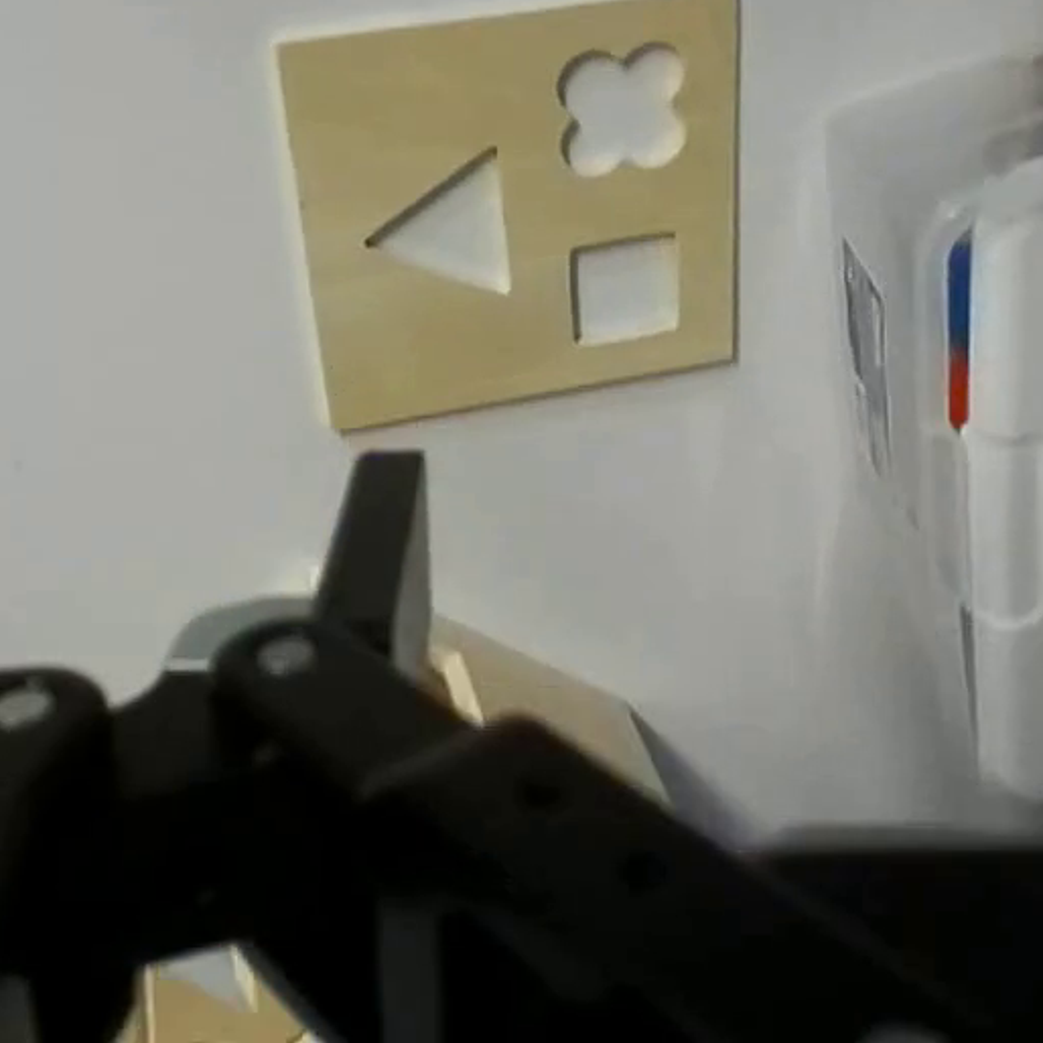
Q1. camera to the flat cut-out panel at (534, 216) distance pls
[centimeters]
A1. 44.1cm

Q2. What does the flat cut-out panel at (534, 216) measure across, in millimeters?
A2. 133mm

